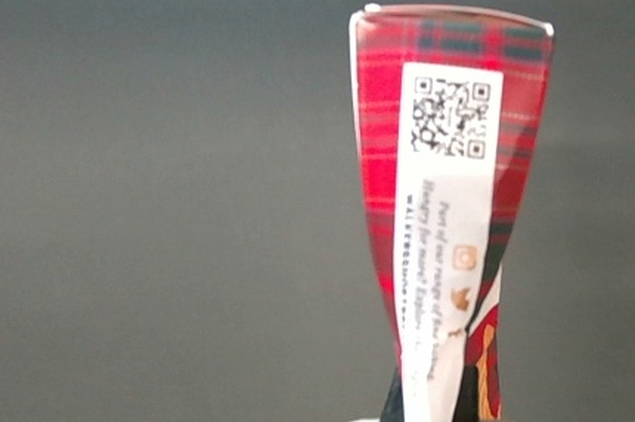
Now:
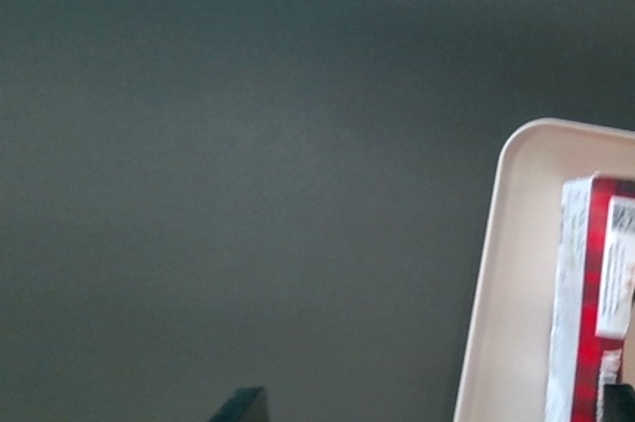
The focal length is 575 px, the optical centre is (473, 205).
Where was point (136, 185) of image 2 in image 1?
hidden
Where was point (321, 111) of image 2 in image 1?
[631, 102]
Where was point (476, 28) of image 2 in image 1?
out of view
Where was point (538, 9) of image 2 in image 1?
out of view
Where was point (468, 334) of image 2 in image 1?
out of view
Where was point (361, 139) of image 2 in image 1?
out of view
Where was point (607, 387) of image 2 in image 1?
on the gripper
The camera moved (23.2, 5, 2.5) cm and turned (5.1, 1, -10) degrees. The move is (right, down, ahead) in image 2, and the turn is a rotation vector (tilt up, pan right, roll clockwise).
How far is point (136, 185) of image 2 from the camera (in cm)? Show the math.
Same point in image 1: hidden, so can't triangulate
Depth ≈ 41.9 cm
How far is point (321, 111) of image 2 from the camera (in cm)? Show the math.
Same point in image 1: (631, 102)
Lens distortion: small
Corrected for the turn = (631, 102) rotated by (-5.1, -1, 10) degrees = (630, 182)
Parallax in x = 630 − 321 = 309 px
Pixels from centre = 630 − 473 = 157 px
Depth = (focal length × move right − pixels from centre × move ahead) ÷ parallax = (575 × 23.2 − 157 × 2.5) ÷ 309 = (13340 − 392.5) ÷ 309 = 12947.5 ÷ 309 = 41.9 cm
